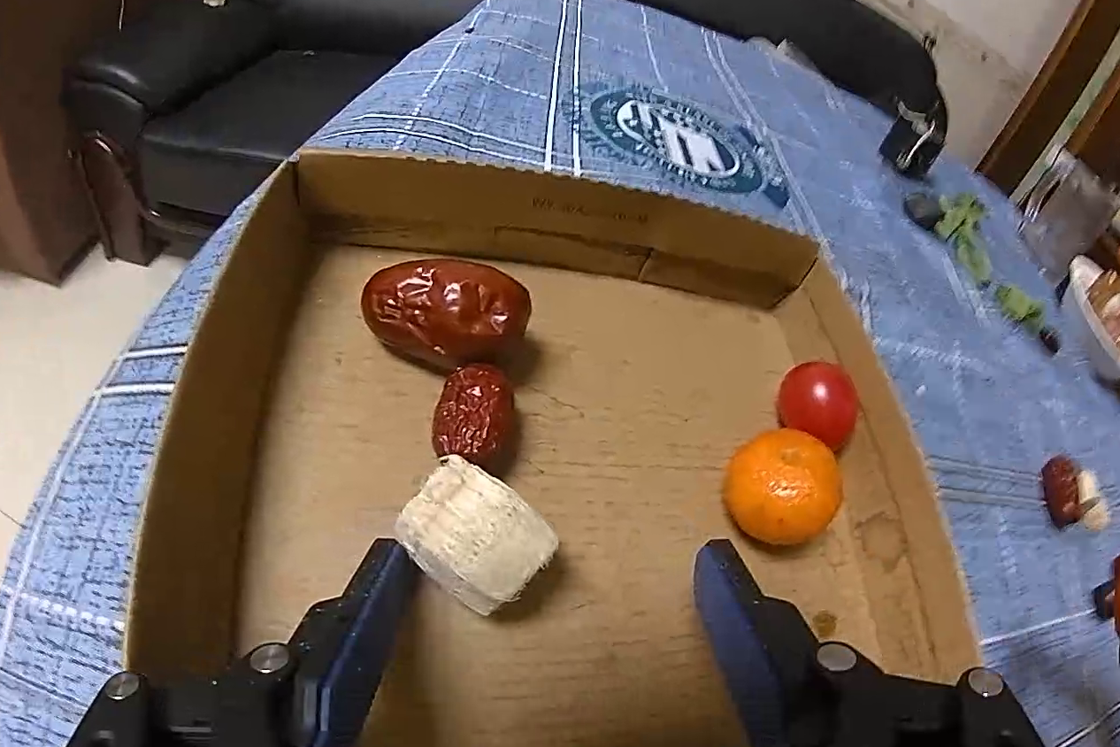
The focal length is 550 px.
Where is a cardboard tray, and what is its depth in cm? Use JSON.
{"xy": [221, 377], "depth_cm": 11.6}
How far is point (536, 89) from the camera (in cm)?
29.7
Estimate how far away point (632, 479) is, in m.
0.156
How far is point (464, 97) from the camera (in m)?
0.265
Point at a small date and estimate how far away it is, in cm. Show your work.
Pixel: (473, 410)
Endpoints: (437, 403), (516, 428)
Apparent span = sqrt((516 - 437)**2 + (428 - 403)**2) = 83 px
Real span ~ 2.1 cm
Distance = focal length * real span / apparent span = 550 * 2.1 / 83 = 13.9 cm
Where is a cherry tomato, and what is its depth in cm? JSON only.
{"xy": [818, 404], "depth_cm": 16.9}
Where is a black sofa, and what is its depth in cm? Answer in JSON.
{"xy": [398, 5], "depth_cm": 94.2}
